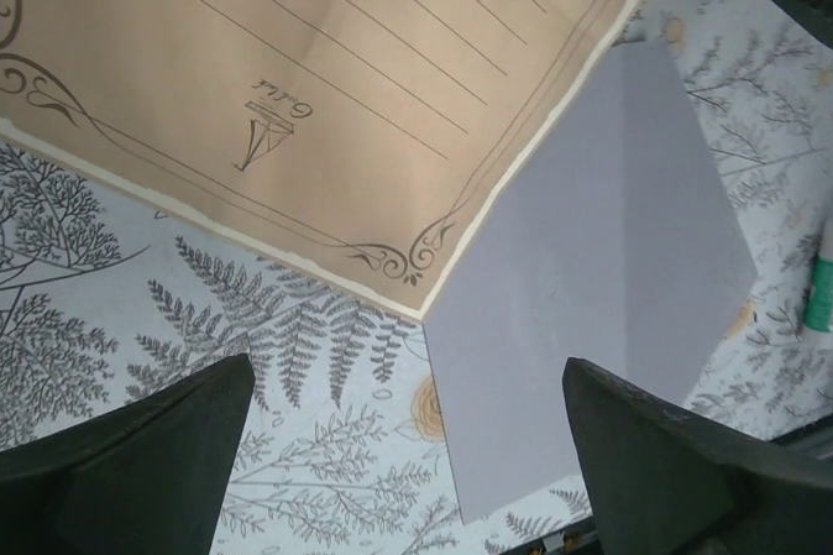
Which way is the tan lined paper sheet @ <320, 124>, left or right of the gripper jaws? Answer: Left.
What's the camera depth reading for the tan lined paper sheet @ <320, 124>? Report lengths in centimeters. Roughly is fine. Answer: About 19 cm.
